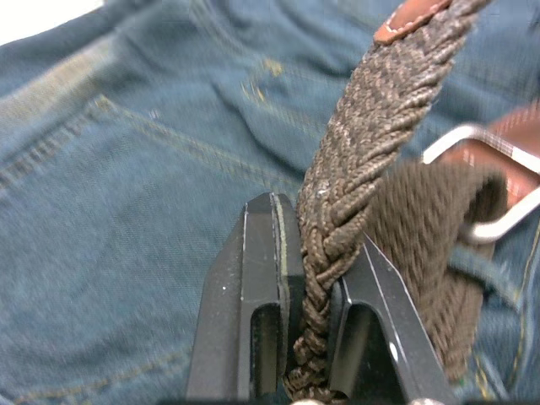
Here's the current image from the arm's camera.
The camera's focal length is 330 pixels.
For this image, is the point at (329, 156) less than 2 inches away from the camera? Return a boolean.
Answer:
false
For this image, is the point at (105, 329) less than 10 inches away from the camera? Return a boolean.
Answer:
true
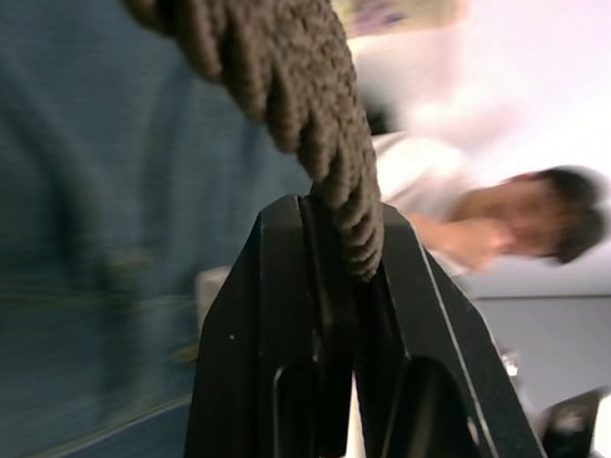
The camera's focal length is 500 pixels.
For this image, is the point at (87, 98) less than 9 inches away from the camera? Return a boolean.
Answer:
true
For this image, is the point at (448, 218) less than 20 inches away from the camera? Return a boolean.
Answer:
false
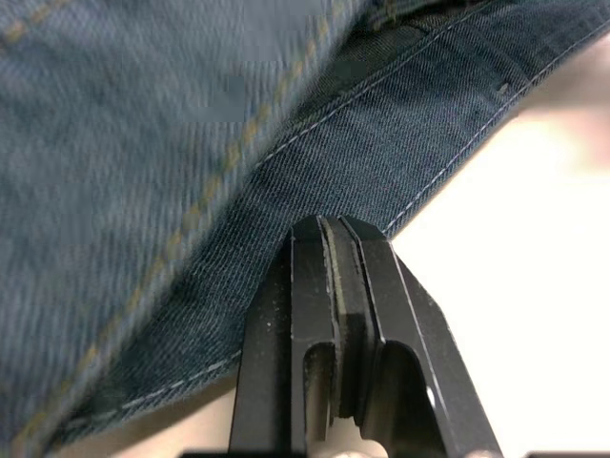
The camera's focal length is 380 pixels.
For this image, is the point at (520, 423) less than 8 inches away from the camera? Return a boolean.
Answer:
true
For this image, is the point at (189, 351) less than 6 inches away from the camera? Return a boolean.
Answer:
true
